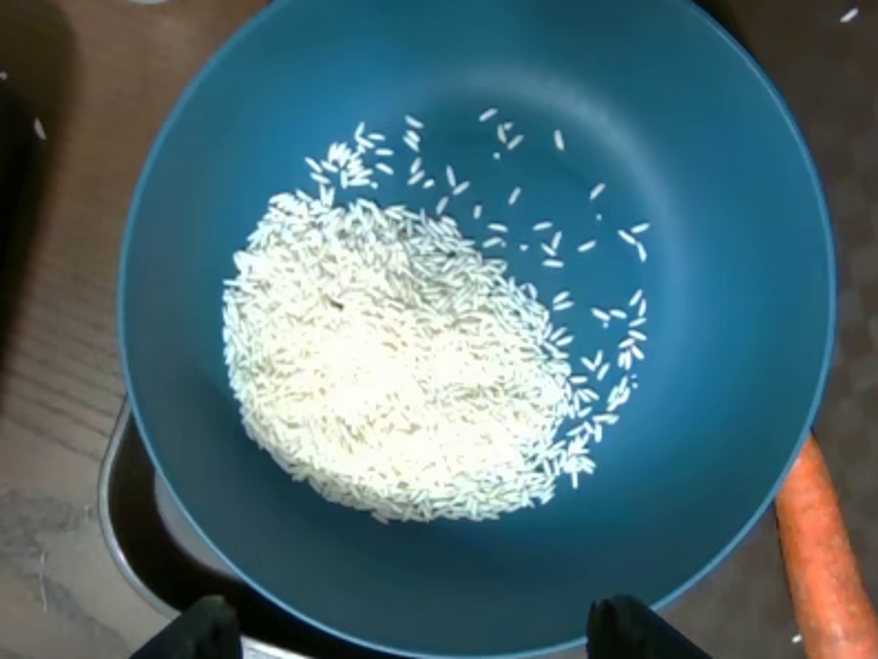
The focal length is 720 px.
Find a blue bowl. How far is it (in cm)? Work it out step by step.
Pixel: (600, 60)
Edges: (120, 320), (832, 320)
Size in pixels = 832 - 120 = 712 px
True size ≈ 19.8 cm
Depth = focal length × true size / size in pixels = 720 × 19.8 / 712 = 20.0 cm
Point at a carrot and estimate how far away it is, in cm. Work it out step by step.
Pixel: (845, 644)
Edges: (798, 613), (863, 590)
Size in pixels = √((863 - 798)² + (613 - 590)²) = 69 px
True size ≈ 2.3 cm
Depth = focal length × true size / size in pixels = 720 × 2.3 / 69 = 24.0 cm
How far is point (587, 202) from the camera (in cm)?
23.9
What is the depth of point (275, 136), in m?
0.214
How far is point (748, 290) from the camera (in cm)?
22.4
